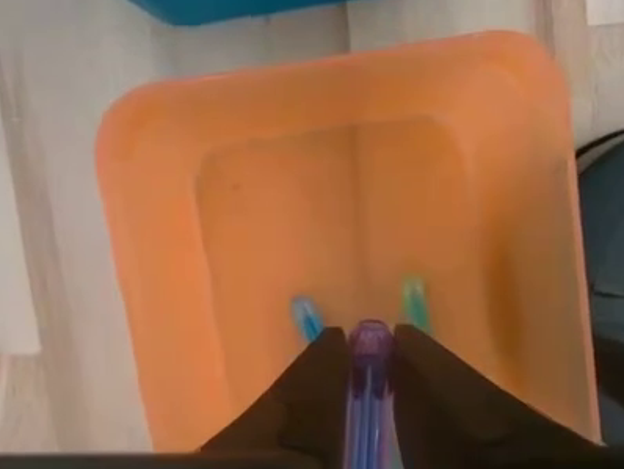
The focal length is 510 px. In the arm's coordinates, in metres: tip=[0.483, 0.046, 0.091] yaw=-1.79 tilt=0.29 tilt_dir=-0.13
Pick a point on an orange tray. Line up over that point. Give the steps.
Orange tray: at (152, 289)
Spot straight below the gripper: (355, 290)
Offset right in the image ≈ -0.082 m
Offset up in the image ≈ 0.000 m
Image right, in the arm's axes = (cos(yaw), sin(yaw)) = (cos(-1.79), sin(-1.79)) = (-0.217, -0.976)
Image up, in the arm's axes = (-sin(yaw), cos(yaw)) = (0.976, -0.217)
Move = offset right · image right + offset up · image up = -0.082 · (-0.217, -0.976) + 0.000 · (0.976, -0.217) = (0.018, 0.080) m
Goal = tip + move = (0.483, 0.046) + (0.018, 0.080) = (0.501, 0.126) m
Distance to move = √(0.018² + 0.080²) = 0.082 m
Lined up before moving (within 0.02 m)? 0.082 ≥ 0.02, so no
